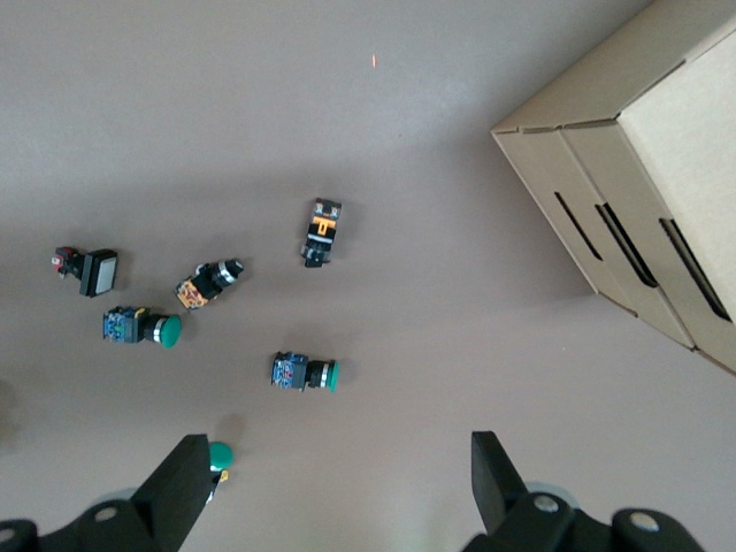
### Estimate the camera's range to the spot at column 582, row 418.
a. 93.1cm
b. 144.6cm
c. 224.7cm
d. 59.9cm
d

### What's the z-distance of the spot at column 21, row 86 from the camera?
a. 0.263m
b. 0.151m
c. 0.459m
c

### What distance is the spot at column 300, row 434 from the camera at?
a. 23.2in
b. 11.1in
a

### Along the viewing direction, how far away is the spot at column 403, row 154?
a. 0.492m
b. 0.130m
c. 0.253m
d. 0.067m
a

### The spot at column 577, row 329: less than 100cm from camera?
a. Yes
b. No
a

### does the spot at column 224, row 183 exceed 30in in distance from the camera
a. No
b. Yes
a

